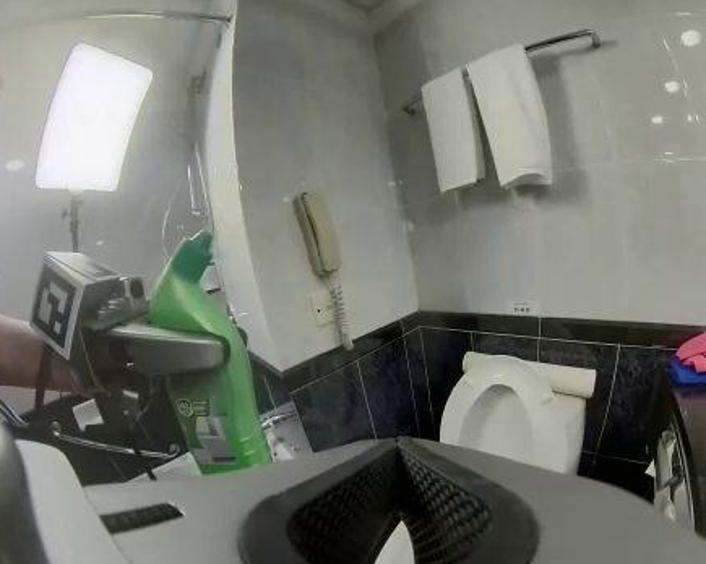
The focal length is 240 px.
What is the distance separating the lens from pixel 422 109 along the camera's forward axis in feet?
2.504

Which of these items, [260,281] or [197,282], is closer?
[197,282]

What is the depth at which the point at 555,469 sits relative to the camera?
0.339 meters

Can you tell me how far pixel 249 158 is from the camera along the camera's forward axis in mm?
588

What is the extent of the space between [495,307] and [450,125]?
56.8cm

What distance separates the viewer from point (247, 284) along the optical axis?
651mm

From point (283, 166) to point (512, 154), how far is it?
0.577 m

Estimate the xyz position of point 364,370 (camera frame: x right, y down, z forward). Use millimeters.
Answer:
(32, 288, 768)

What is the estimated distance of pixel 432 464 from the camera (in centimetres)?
7.1

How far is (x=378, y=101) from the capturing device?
86.4 centimetres

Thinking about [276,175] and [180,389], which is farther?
[276,175]

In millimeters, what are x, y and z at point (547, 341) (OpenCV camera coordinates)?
(566, 164, 566)

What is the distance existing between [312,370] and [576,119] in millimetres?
975

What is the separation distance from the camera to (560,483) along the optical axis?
0.042 meters

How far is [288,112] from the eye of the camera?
25.49 inches

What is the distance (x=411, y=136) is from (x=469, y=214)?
1.216 feet

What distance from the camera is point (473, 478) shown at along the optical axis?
0.057 metres

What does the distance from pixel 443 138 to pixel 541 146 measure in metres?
0.278

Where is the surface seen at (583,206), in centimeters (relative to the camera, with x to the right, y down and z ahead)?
(56.2, -21.2, 44.8)

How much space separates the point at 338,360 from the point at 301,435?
255mm
